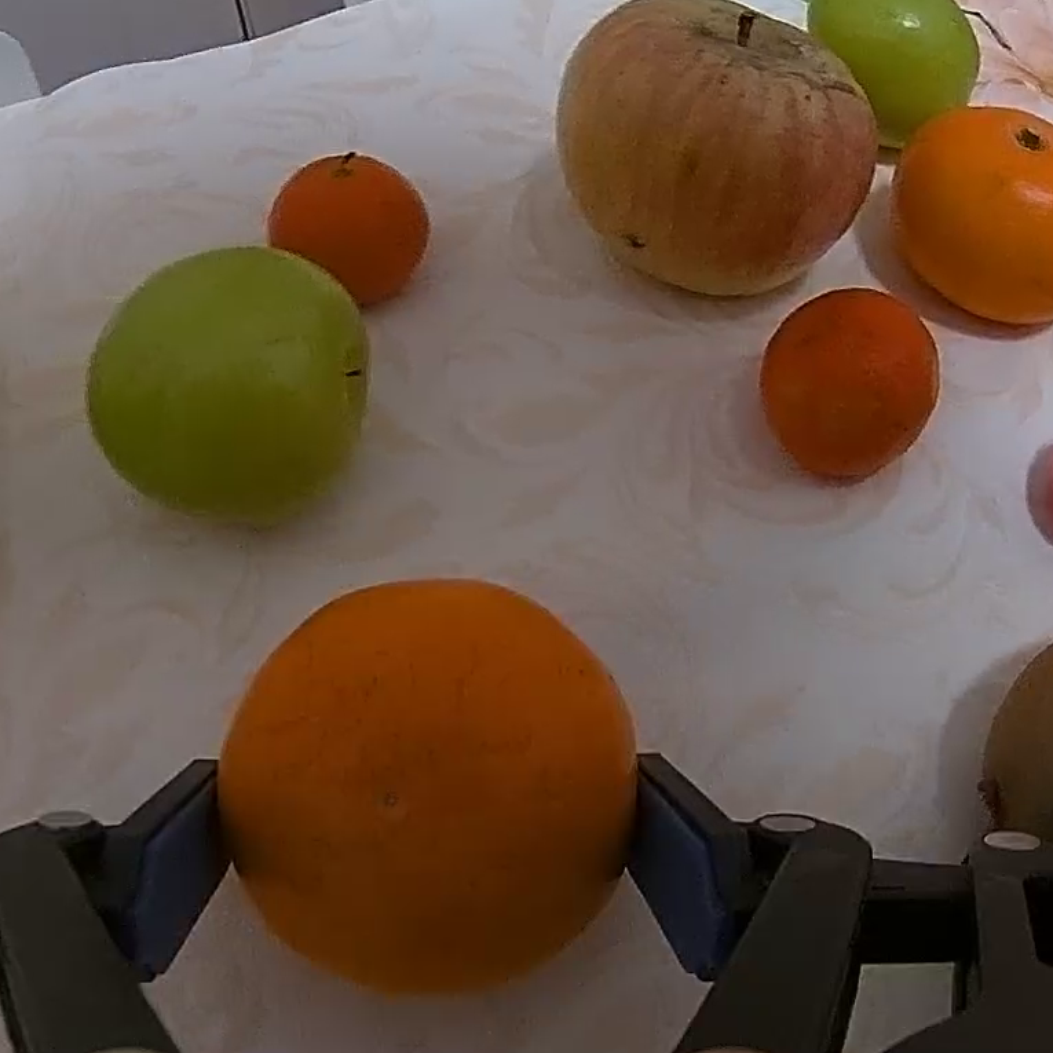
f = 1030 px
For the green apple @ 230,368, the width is 5.3 cm.
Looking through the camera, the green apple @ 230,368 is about 17.6 cm away.
